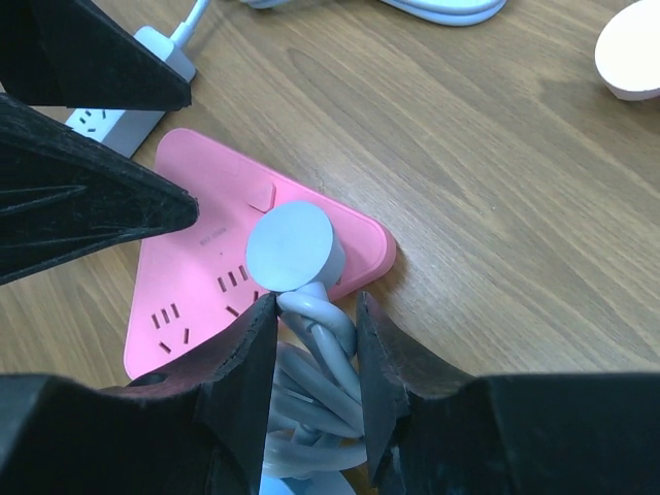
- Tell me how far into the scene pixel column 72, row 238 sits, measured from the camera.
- 132mm
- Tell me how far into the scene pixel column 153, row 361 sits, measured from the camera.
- 204mm
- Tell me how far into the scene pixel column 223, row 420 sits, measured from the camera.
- 75mm
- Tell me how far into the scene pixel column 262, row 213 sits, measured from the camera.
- 197mm
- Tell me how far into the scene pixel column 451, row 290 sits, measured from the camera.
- 194mm
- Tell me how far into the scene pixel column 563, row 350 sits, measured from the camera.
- 172mm
